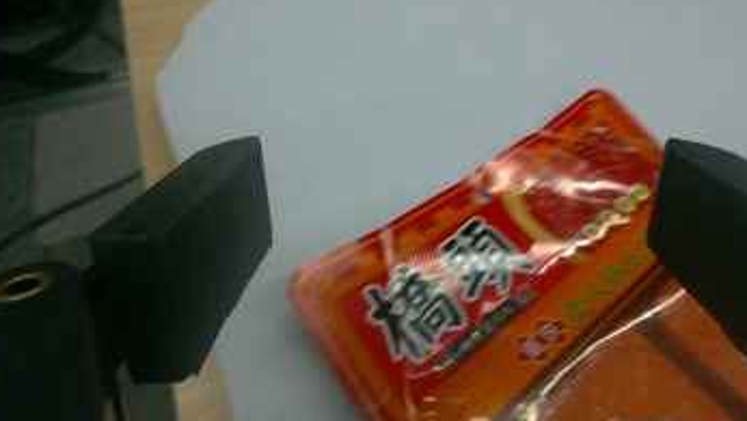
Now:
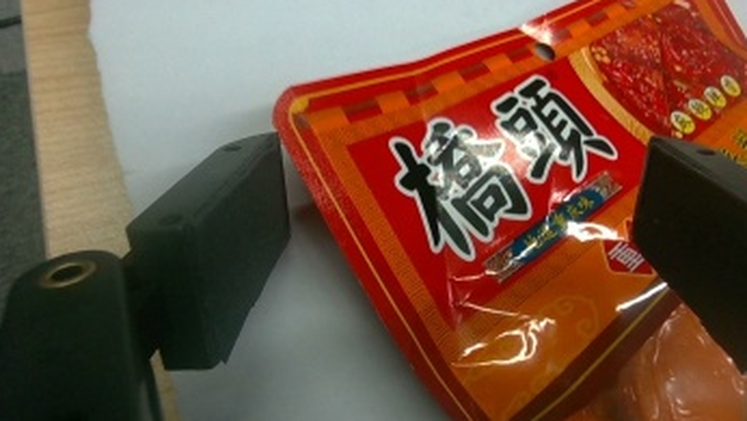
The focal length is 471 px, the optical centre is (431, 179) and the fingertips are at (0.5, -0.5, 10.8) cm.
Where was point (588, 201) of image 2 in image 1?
[509, 309]
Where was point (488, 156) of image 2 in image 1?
[434, 287]
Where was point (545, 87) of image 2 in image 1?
[480, 225]
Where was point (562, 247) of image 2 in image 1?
[487, 345]
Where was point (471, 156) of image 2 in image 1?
[423, 289]
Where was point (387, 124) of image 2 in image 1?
[362, 277]
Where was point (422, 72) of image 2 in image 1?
[387, 234]
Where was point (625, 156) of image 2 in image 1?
[542, 269]
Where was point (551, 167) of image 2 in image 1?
[482, 287]
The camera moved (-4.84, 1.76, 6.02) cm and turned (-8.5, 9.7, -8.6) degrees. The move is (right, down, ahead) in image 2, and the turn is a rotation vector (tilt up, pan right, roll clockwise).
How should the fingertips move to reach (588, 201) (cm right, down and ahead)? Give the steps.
In image 1: (509, 309)
Lens distortion: small
With the camera's turn undone = (509, 309) rotated by (8.5, -9.7, 8.6) degrees = (413, 239)
Disparity in x = 413 - 588 = -175 px
Pixels from centre = 413 - 431 = -18 px
Depth = (focal length × move right - pixels from centre × move ahead) / disparity = (471 × (-4.84) - (-18) × 6.02) / (-175) = (-2279.64 - (-108.36)) / (-175) = -2171.28 / (-175) = 12.4 cm
Right of the camera = (x - centre x) × depth / focal length = (588 - 431) × 12.4 / 471 = 4.1 cm
Down from the camera = (y - centre y) × depth / focal length = (201 - 179) × 12.4 / 471 = 0.6 cm
From the fingertips = (right, down, depth) - fingertips = (4.1, 0.6, 12.4) - (0.5, -0.5, 10.8) = (3.6, 1.1, 1.6) cm
If I closed now, would that point be between the fingertips? maybe
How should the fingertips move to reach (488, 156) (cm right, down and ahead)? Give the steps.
In image 1: (434, 287)
Lens distortion: small
With the camera's turn undone = (434, 287) rotated by (8.5, -9.7, 8.6) degrees = (344, 210)
Disparity in x = 344 - 488 = -144 px
Pixels from centre = 344 - 431 = -87 px
Depth = (focal length × move right - pixels from centre × move ahead) / disparity = (471 × (-4.84) - (-87) × 6.02) / (-144) = (-2279.64 - (-523.74)) / (-144) = -1755.9 / (-144) = 12.2 cm
Right of the camera = (x - centre x) × depth / focal length = (488 - 431) × 12.2 / 471 = 1.5 cm
Down from the camera = (y - centre y) × depth / focal length = (156 - 179) × 12.2 / 471 = -0.6 cm
From the fingertips = (right, down, depth) - fingertips = (1.5, -0.6, 12.2) - (0.5, -0.5, 10.8) = (1.0, -0.1, 1.4) cm
If I closed now, would that point be between the fingertips? maybe
